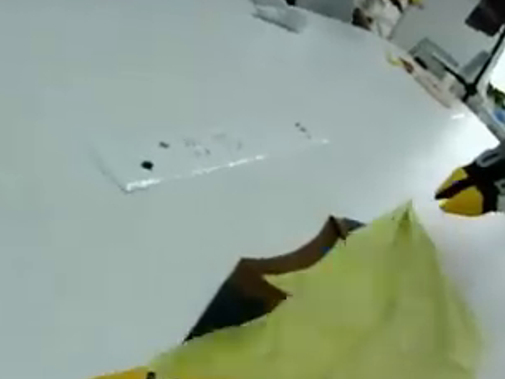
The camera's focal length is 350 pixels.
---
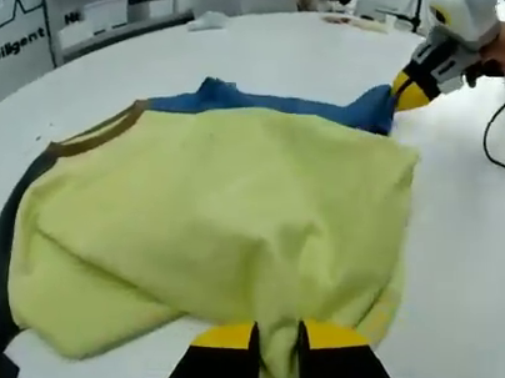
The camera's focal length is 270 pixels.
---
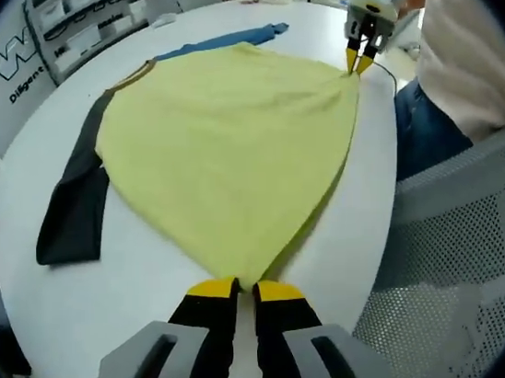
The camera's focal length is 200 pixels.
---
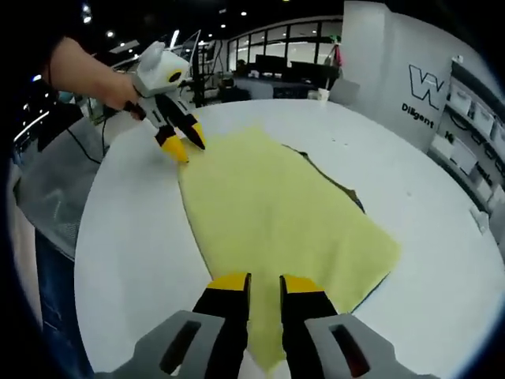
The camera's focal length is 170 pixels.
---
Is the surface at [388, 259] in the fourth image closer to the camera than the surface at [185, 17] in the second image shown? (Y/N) Y
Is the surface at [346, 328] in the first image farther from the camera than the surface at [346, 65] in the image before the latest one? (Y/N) N
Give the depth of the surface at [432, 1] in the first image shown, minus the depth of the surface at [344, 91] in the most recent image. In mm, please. 1960
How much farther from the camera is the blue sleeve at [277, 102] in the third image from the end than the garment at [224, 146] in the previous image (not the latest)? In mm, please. 117
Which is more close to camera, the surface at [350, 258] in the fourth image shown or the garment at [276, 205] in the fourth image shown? surface at [350, 258] in the fourth image shown
